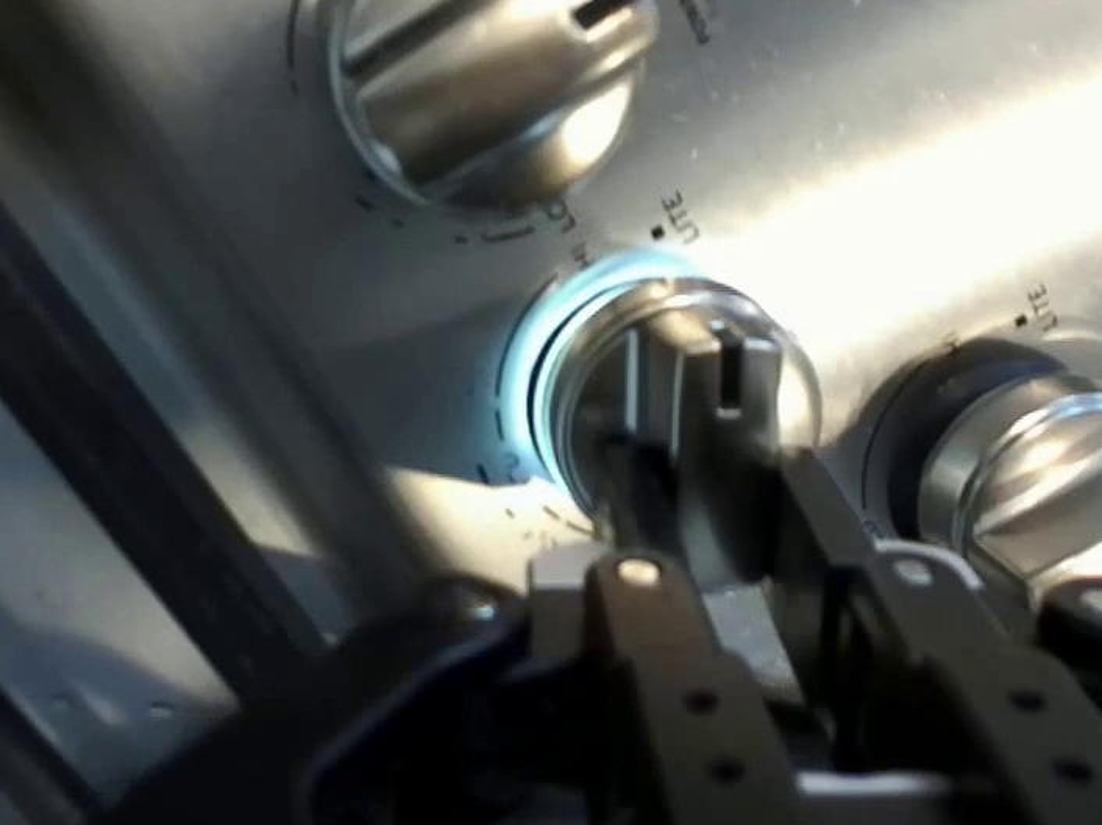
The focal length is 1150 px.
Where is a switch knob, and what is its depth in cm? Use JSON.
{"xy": [490, 35], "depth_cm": 13.6}
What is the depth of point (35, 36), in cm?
17.3
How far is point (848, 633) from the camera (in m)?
0.125
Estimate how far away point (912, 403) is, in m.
0.199
